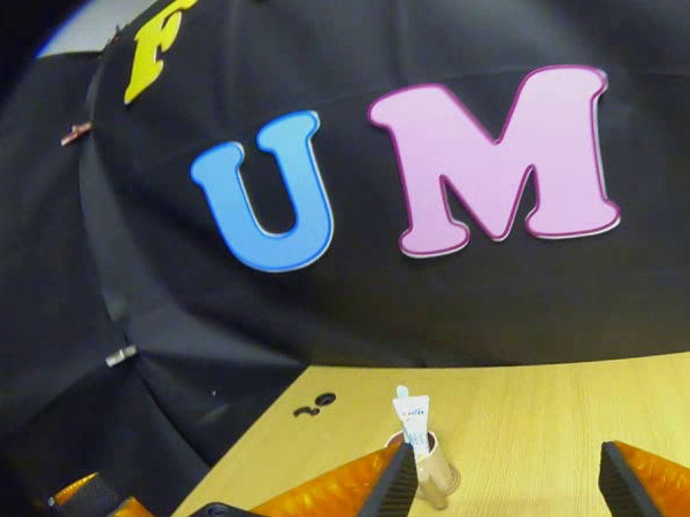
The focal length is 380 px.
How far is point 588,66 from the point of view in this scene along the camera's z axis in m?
0.38

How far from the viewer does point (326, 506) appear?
0.09 m

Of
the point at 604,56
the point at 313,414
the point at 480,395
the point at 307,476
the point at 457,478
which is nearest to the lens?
the point at 604,56

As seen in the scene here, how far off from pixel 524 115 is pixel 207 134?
1.953 feet

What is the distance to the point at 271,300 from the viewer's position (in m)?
0.85

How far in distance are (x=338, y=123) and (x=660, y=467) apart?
24.39 inches

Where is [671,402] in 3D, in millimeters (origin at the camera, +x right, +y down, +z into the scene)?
(508, 277, 383)

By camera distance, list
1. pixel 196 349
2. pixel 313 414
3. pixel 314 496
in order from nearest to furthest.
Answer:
1. pixel 314 496
2. pixel 313 414
3. pixel 196 349

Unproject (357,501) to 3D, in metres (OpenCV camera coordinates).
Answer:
(-0.005, 0.085, 0.095)

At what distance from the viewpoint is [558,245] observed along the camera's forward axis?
0.51m

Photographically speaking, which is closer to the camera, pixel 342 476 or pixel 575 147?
pixel 342 476

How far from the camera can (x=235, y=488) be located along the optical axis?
579 millimetres

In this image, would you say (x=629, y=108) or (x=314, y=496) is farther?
(x=629, y=108)

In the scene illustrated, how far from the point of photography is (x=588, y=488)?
12.71 inches

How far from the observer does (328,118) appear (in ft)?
1.92

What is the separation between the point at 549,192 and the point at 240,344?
85.7 cm

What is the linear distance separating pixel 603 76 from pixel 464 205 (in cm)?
31.3

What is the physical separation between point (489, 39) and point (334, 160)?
325 millimetres

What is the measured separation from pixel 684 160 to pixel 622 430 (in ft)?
1.65

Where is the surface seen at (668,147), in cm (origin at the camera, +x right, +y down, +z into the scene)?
(44.1, -20.5, 36.1)

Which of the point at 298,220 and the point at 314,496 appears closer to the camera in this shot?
the point at 314,496

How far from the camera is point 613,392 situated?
482 millimetres

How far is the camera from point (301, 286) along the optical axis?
30.70 inches
